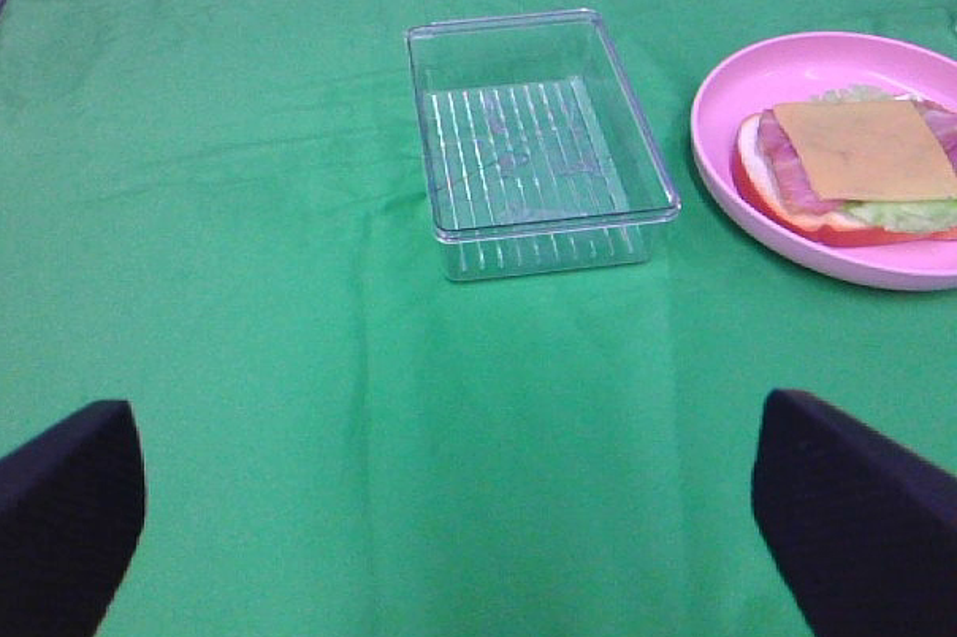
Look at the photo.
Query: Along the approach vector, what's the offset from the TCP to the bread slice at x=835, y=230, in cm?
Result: About 30.8 cm.
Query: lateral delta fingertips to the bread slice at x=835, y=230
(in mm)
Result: It comes to 221 mm to the right.
